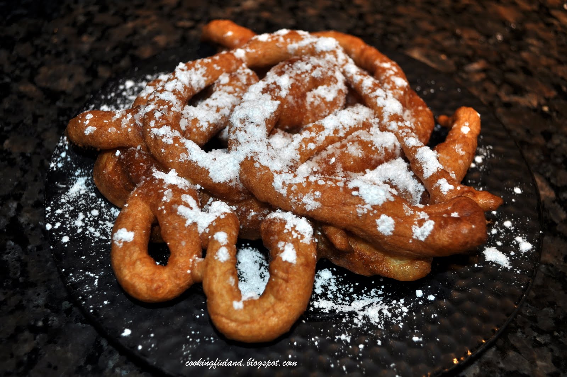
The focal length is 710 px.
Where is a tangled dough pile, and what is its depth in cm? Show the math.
Position in the image: (281, 173)
Edges: (97, 180), (499, 197)
Apparent size = √((499 − 97)² + (197 − 180)²) = 402 px
Actual size ≈ 16.5 cm
Depth = focal length × actual size / apparent size = 710 × 16.5 / 402 = 29.1 cm
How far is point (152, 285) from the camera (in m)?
0.268
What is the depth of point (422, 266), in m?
0.283
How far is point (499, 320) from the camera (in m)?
0.281
